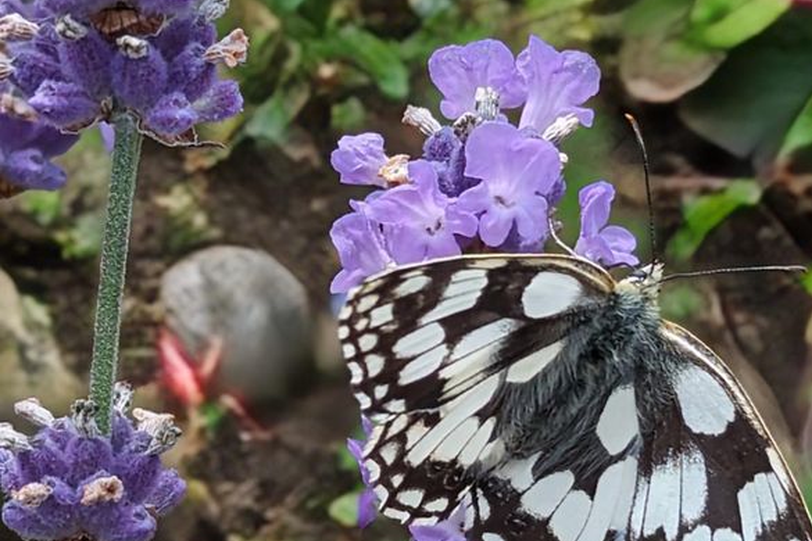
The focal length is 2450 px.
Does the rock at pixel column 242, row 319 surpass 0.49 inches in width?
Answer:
yes
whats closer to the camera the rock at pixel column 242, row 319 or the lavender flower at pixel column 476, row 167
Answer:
I'd say the lavender flower.
